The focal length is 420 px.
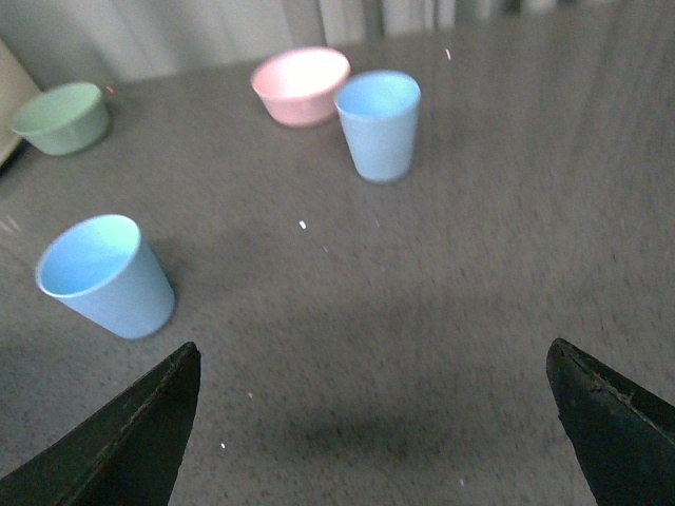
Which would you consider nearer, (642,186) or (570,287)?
(570,287)

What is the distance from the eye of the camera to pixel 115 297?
0.950ft

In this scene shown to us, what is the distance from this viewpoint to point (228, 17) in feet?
2.01

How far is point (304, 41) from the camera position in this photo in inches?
25.07

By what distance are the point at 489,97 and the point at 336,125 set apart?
18.0 cm

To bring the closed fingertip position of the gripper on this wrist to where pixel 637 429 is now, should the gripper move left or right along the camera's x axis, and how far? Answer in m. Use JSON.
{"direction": "right", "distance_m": 0.045}

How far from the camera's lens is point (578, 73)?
1.606 feet

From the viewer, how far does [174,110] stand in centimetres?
58.3

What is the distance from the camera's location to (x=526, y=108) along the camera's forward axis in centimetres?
46.1

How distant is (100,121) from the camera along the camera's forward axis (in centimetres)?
56.3

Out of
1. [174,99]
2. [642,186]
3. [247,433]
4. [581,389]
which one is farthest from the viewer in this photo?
[174,99]

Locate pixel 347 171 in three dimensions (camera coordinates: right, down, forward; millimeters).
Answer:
(10, -90, 437)

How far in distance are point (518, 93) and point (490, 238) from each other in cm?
23.2

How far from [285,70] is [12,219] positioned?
0.37m

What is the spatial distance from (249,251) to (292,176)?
106mm

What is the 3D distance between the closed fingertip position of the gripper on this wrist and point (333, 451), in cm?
19.1

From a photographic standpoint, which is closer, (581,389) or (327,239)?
(581,389)

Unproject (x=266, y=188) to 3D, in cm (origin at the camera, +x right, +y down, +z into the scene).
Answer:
(-7.5, -7.3, 44.0)

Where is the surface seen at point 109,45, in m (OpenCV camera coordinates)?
(-0.347, -0.323, 0.632)

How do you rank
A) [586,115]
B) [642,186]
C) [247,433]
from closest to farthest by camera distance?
[247,433] → [642,186] → [586,115]

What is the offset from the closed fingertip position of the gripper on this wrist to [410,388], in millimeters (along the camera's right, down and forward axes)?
(41, 65, 180)

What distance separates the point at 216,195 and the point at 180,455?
0.38 m

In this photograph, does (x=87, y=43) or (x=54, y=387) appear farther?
(x=87, y=43)

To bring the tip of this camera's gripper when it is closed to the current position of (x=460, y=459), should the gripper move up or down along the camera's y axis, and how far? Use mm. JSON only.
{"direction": "down", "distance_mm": 98}

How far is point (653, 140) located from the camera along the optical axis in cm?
39.7

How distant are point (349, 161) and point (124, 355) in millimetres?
281

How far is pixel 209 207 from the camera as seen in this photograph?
0.43 m
